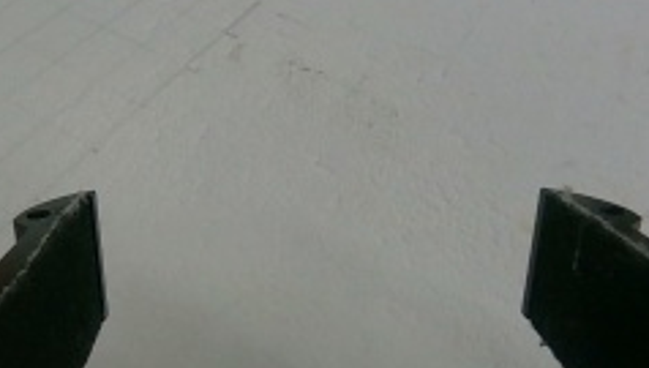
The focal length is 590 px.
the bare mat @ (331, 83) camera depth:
20.9 cm
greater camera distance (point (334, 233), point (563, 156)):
Point (563, 156)
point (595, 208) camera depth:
9.1 cm
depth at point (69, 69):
19.9 cm
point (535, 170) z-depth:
19.4 cm
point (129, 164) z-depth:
17.6 cm
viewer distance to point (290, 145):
18.8 cm
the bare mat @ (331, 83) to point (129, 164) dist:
7.6 cm
